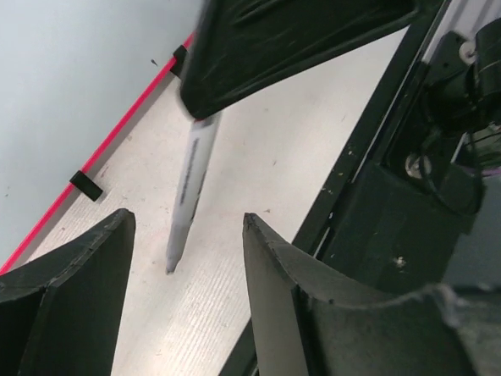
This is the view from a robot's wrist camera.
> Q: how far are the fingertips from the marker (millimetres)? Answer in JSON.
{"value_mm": 38}
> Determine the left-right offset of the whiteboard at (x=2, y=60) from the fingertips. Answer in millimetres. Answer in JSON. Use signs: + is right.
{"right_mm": -189}
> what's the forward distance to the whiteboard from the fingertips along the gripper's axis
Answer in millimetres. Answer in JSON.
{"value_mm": 228}
